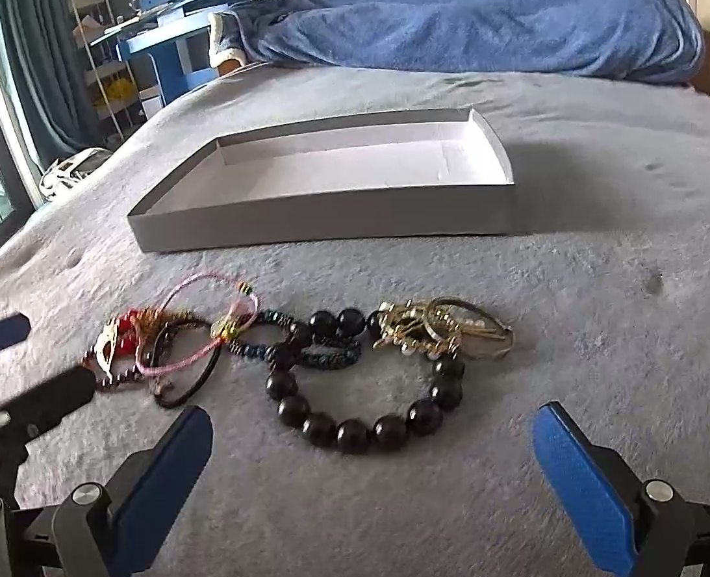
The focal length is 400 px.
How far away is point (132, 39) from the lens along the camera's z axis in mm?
1317

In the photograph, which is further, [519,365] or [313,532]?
[519,365]

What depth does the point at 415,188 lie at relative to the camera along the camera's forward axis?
238mm

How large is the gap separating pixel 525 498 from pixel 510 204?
0.18 meters

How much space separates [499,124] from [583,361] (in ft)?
1.25

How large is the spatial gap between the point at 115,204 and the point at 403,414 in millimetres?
427

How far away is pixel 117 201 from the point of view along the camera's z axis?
0.42m

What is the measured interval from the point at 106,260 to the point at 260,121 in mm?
368

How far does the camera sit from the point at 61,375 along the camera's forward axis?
124mm

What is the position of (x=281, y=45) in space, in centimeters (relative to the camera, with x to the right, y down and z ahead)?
(-20.9, -67.8, 95.8)

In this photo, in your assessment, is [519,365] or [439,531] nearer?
[439,531]

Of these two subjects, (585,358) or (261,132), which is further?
(261,132)

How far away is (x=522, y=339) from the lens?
0.18 m

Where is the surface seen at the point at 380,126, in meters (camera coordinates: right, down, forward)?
(0.025, -0.169, 0.394)

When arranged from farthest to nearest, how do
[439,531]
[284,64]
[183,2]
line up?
[183,2] → [284,64] → [439,531]

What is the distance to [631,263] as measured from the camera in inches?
8.36

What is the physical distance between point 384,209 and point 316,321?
94mm

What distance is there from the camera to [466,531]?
11.4cm

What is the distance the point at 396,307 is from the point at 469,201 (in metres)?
0.09

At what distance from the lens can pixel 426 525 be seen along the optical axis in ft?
0.39

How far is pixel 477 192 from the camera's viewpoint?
0.23 meters

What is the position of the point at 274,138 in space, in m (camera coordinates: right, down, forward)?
(-0.089, -0.165, 0.414)

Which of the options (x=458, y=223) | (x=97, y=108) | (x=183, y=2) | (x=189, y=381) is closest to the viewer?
(x=189, y=381)
